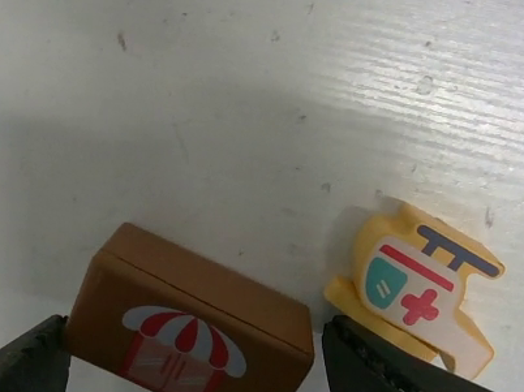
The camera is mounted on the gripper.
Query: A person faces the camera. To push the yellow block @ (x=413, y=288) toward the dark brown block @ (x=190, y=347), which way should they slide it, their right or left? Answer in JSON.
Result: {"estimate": "right"}
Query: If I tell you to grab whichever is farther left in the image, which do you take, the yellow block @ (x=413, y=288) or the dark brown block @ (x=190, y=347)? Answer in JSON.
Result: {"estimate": "the dark brown block"}
